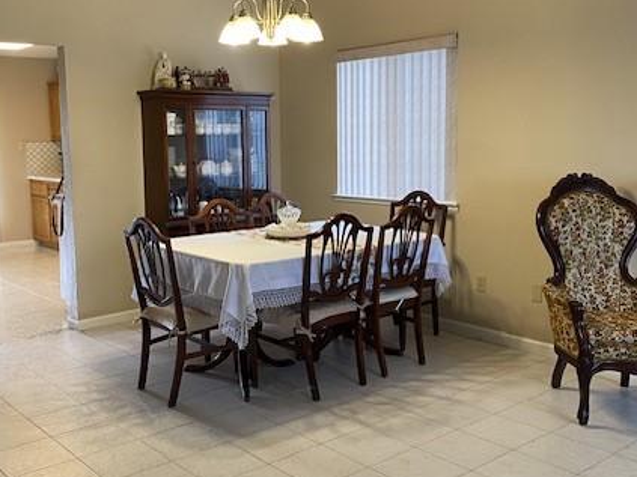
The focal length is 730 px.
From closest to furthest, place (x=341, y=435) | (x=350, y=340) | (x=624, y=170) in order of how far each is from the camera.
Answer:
1. (x=341, y=435)
2. (x=624, y=170)
3. (x=350, y=340)

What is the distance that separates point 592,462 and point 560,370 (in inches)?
34.8

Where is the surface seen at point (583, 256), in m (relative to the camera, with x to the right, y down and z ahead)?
(1.46, 0.10, 4.14)

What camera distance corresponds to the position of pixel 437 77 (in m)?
5.13

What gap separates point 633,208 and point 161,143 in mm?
3193

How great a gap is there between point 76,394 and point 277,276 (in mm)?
1358

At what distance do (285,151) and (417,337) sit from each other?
250 centimetres

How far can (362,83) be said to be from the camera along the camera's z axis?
5.69 meters

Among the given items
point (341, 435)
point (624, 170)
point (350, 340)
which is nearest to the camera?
point (341, 435)

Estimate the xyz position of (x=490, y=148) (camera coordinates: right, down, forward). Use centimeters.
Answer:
(113, -60, 487)

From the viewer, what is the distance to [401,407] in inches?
152

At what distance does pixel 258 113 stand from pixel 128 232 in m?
2.32

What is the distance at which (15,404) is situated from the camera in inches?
153

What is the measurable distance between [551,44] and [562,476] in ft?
8.44

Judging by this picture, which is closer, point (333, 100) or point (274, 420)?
point (274, 420)

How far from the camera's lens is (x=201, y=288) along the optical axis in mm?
3876

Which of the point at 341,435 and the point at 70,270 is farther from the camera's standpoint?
the point at 70,270

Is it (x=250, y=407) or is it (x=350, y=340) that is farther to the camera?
(x=350, y=340)

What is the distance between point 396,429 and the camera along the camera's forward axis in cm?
357

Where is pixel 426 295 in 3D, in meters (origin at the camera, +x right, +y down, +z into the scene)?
(0.78, 0.41, 5.33)

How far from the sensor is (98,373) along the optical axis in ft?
14.4

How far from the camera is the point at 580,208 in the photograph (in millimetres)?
4144

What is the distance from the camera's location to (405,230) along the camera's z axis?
14.4 ft
